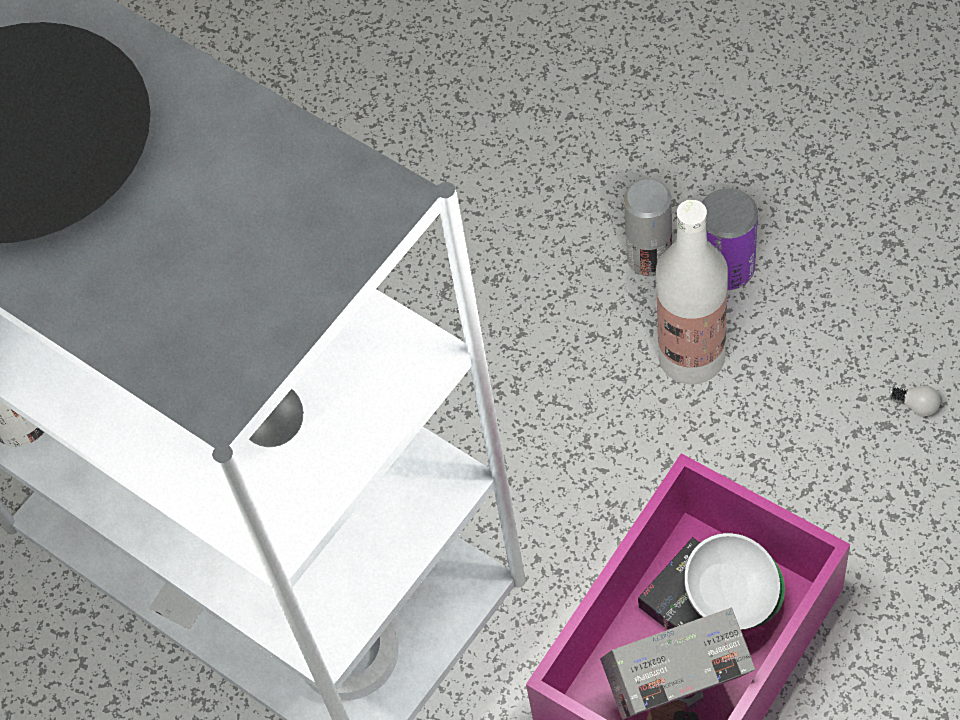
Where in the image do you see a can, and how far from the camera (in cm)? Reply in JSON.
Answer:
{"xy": [647, 224], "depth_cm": 233.7}

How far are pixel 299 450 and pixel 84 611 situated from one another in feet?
2.029

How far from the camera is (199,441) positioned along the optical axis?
4.989ft

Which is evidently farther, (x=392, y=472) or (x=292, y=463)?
(x=392, y=472)

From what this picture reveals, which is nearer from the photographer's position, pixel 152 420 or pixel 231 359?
pixel 231 359

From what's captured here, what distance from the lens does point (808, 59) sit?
2569 millimetres

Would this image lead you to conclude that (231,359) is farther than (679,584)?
No

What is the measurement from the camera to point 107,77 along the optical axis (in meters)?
1.665

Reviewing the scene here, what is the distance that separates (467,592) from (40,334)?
79.7 centimetres

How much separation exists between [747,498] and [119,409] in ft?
2.263

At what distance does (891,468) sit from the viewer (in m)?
2.295

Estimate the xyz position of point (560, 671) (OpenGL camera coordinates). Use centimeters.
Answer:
(8.2, -31.9, -213.8)

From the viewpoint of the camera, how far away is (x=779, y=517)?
84.62 inches

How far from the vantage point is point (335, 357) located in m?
1.826

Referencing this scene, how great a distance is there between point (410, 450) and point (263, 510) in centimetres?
32.0

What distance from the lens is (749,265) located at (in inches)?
94.06

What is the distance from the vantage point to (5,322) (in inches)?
73.76

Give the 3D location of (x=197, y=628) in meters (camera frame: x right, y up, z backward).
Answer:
(-0.305, -0.290, -2.258)
